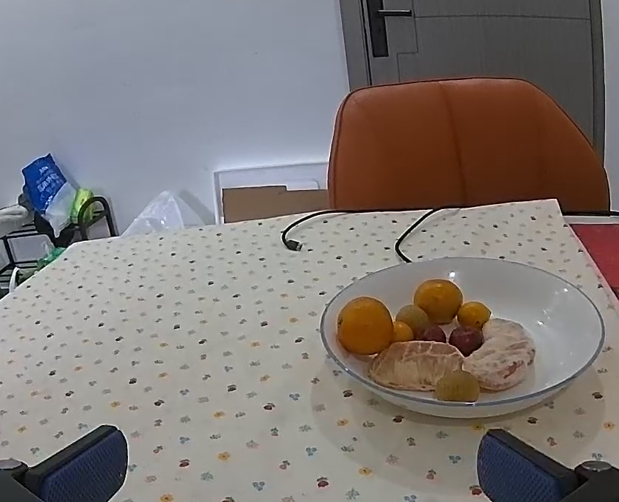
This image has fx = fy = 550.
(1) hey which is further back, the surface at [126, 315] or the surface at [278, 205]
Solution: the surface at [278, 205]
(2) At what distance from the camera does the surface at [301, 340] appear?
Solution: 450 millimetres
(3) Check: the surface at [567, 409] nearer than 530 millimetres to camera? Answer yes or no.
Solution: yes
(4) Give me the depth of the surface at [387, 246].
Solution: 623 millimetres
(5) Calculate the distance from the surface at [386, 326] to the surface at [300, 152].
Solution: 1625 millimetres
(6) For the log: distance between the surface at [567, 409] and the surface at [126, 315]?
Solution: 421 millimetres
